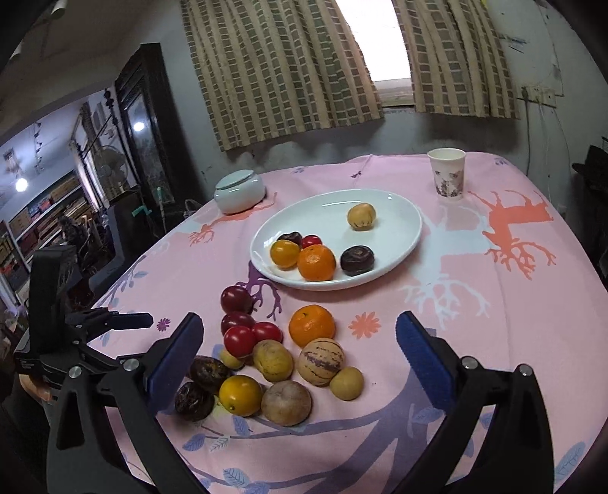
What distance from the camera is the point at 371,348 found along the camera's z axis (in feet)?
0.639

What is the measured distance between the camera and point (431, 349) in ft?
0.243

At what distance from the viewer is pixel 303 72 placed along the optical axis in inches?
30.59

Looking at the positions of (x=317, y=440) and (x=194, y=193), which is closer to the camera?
(x=317, y=440)

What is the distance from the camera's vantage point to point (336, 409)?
0.156 m

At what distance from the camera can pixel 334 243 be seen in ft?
1.131

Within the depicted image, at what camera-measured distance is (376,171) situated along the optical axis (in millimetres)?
527

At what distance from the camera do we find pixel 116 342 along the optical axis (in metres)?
0.277

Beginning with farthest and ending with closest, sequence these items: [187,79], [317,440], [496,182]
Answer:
[187,79] > [496,182] > [317,440]

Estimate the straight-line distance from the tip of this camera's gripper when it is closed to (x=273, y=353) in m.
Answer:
0.080

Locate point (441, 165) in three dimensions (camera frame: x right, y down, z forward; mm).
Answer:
(230, -136, 316)

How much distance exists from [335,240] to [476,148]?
940 mm

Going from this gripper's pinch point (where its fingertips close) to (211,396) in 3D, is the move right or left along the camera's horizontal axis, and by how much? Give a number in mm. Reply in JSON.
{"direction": "left", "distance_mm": 88}

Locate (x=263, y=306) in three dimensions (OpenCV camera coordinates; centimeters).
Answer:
(-4.6, 7.1, 27.9)

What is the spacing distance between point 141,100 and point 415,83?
1.633m

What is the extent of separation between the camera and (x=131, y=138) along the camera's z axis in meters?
1.321

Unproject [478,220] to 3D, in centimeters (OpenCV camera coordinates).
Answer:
(26.8, -4.1, 27.6)

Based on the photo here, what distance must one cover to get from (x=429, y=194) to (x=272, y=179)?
460 mm

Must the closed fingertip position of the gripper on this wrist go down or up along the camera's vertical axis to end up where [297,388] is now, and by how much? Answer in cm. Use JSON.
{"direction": "down", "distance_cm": 7.4}

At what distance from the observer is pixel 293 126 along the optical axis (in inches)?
37.80

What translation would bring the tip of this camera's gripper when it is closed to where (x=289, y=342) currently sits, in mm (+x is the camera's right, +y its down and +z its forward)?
(-13, 60, 97)

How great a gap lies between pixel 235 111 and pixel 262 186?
72.1 cm

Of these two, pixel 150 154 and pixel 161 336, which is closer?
pixel 161 336

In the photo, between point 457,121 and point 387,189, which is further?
point 457,121

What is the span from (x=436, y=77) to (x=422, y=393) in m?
0.983

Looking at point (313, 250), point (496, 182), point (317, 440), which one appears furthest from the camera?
point (496, 182)

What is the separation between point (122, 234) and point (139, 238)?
0.162 meters
